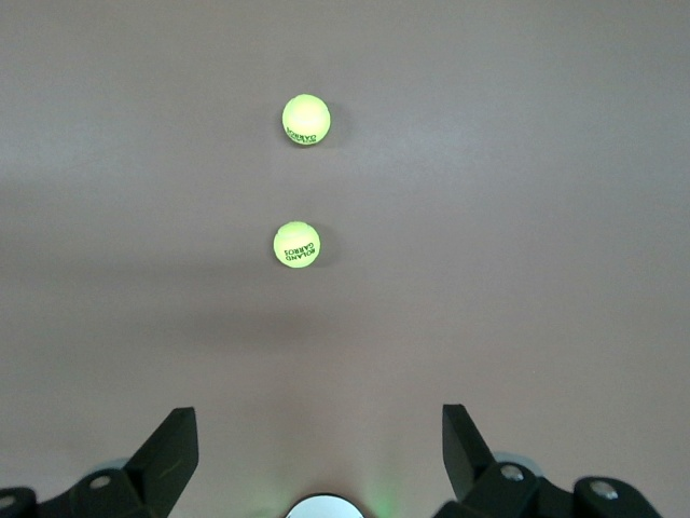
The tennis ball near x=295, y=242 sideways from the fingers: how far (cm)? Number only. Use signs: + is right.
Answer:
-5.8
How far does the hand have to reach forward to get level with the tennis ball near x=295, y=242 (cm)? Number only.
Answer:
43.1
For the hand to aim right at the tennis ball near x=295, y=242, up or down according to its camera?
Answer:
up
